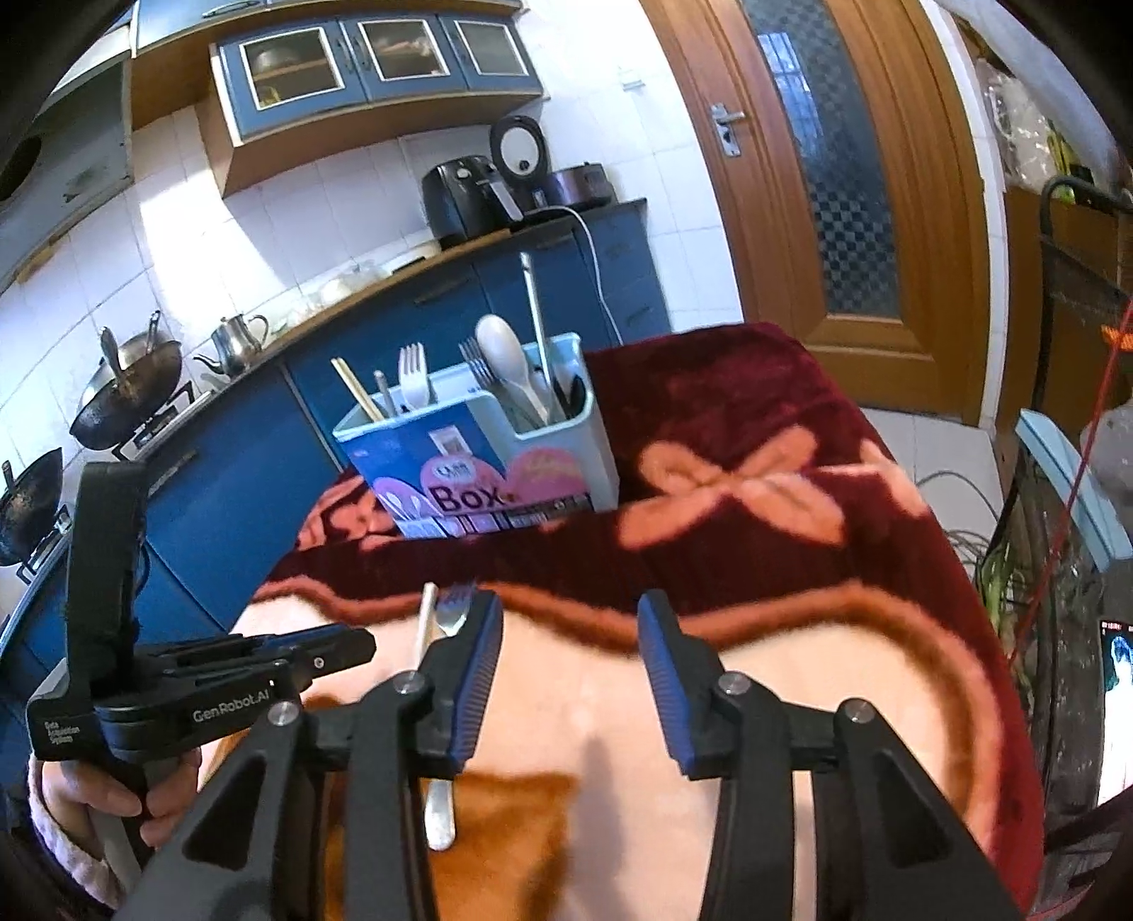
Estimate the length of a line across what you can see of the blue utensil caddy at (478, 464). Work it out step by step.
True span: about 12.9 cm
Opposite edges: (451, 367), (497, 529)
Span in pixels = sqrt((497 - 451)^2 + (529 - 367)^2) = 168 px
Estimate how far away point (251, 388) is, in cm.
57.2
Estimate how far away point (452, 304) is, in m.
0.84
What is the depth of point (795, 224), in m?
0.98
